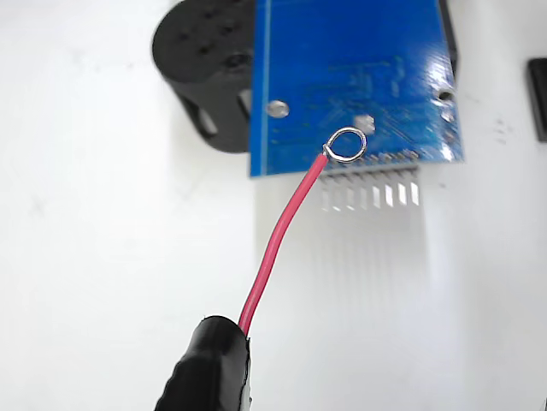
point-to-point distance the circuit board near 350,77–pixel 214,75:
63 millimeters.
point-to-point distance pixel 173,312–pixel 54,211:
108 millimeters.
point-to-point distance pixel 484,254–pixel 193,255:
153 millimeters.
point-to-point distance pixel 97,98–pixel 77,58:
47 millimeters.
